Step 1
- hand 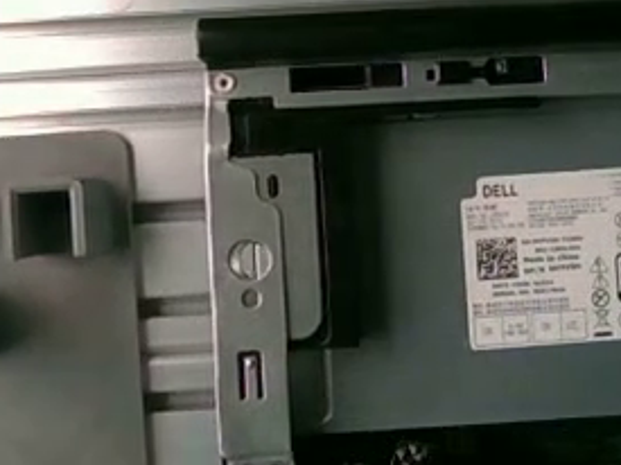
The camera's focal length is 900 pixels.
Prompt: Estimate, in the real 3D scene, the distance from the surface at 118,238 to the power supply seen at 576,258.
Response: Around 21.0 cm.

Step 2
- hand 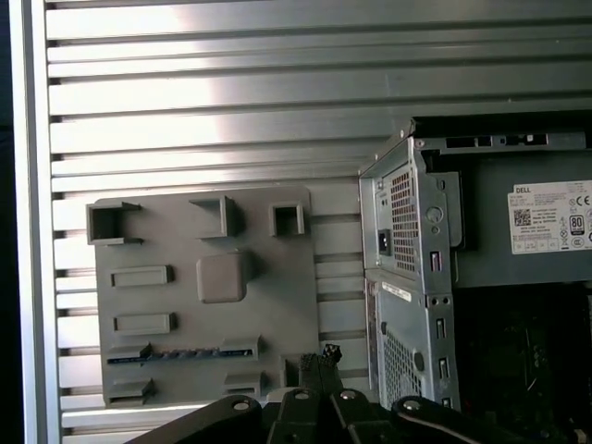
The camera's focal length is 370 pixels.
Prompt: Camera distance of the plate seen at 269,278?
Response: Around 36.8 cm.

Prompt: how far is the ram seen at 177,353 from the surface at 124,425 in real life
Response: Around 9.5 cm.

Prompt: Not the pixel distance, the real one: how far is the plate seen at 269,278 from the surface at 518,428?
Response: Around 28.7 cm.

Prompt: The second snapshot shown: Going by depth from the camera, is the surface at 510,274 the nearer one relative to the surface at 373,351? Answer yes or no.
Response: Yes.

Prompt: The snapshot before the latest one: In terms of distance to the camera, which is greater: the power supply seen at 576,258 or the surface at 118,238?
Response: The surface at 118,238.

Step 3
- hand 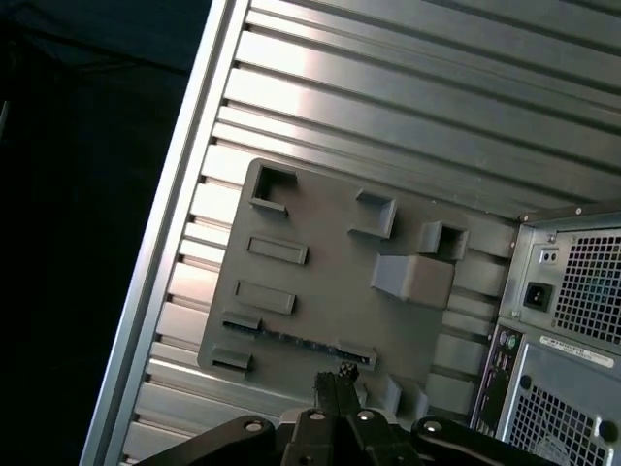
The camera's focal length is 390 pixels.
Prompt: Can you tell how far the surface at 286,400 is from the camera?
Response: Around 36.7 cm.

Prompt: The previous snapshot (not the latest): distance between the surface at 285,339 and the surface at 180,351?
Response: Around 10.3 cm.

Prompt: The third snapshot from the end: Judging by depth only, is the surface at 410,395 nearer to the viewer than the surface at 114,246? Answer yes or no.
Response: Yes.

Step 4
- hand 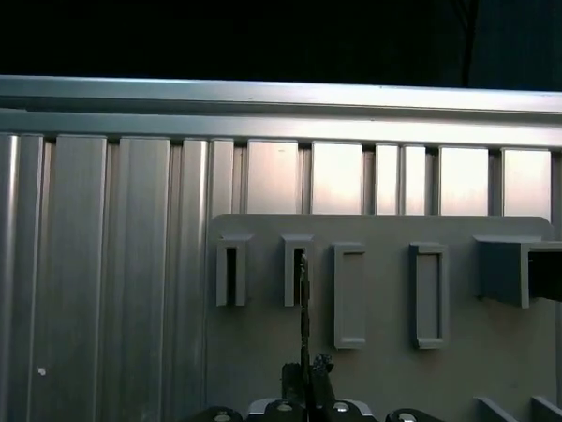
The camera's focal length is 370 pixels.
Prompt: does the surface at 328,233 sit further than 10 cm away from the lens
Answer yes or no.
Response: Yes.

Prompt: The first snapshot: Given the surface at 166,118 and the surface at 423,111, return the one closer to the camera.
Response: The surface at 423,111.

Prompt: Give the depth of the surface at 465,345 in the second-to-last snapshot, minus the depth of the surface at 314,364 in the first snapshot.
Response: 15.2 cm.

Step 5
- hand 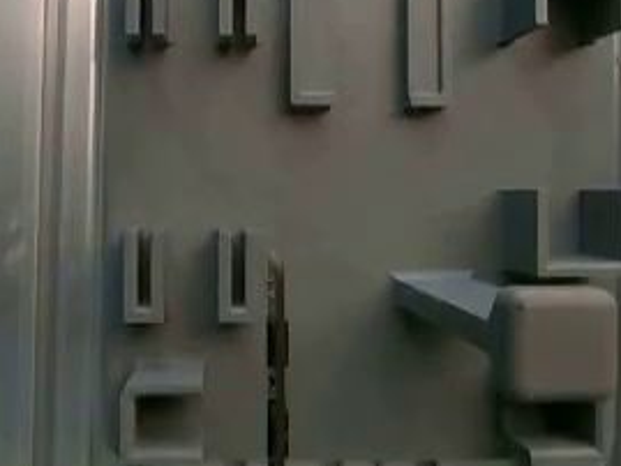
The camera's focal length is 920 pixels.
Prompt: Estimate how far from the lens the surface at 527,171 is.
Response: Around 37.9 cm.

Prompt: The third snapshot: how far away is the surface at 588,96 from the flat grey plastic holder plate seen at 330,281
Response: Around 32.3 cm.

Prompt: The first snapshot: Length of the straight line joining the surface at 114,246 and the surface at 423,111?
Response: Around 19.3 cm.

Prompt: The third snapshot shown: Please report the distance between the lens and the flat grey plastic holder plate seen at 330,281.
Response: Around 36.6 cm.

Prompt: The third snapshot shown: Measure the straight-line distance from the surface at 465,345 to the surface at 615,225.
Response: Around 16.7 cm.

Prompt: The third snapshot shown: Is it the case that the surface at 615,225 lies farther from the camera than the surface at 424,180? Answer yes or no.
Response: No.

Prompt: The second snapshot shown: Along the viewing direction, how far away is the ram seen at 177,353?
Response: Around 35.8 cm.

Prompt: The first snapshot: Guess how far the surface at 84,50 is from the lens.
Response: Around 37.4 cm.

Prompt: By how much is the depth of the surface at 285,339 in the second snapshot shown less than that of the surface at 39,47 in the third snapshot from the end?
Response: 79.4 cm.

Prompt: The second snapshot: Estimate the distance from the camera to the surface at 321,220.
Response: Around 37.7 cm.

